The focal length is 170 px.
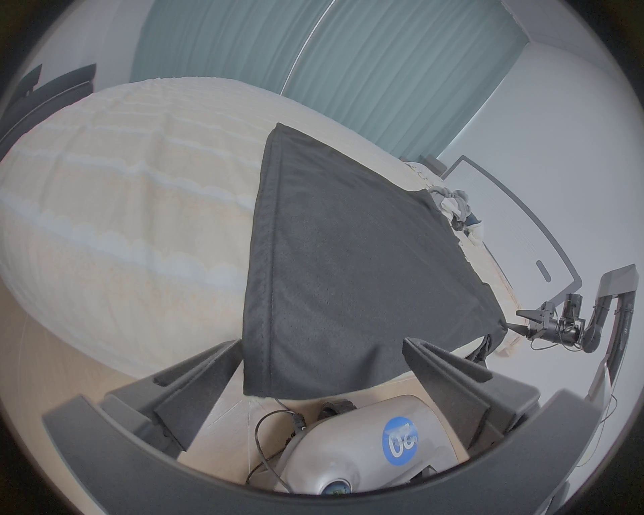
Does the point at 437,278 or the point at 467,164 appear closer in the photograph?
the point at 437,278

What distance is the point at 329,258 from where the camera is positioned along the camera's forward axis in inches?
5.97

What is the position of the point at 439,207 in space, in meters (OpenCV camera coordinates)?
(0.492, -0.208, 0.621)

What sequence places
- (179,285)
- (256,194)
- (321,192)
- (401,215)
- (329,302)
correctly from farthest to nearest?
(401,215)
(321,192)
(256,194)
(329,302)
(179,285)

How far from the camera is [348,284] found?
0.147 m

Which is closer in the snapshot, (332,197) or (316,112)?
(332,197)

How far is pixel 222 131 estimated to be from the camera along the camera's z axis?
0.657ft

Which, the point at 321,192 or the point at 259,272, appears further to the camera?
the point at 321,192

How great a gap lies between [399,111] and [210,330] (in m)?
1.959

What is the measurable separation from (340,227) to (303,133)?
267mm

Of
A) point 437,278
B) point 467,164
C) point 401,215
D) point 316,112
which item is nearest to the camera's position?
point 437,278

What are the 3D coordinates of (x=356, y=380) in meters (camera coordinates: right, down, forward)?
(0.025, 0.087, 0.107)

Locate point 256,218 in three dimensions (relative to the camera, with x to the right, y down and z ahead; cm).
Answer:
(-5.2, -3.2, 13.3)

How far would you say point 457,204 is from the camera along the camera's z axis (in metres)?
0.590

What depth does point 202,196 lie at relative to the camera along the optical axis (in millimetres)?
119

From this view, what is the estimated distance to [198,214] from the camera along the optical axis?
0.108 meters

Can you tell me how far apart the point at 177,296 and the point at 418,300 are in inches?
8.67

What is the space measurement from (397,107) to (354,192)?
1699mm

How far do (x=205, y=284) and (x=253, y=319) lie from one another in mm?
34

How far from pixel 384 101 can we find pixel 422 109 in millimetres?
396

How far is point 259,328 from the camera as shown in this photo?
0.090 metres

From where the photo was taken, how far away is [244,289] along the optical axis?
9.8 centimetres

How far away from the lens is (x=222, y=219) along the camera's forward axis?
11.7cm
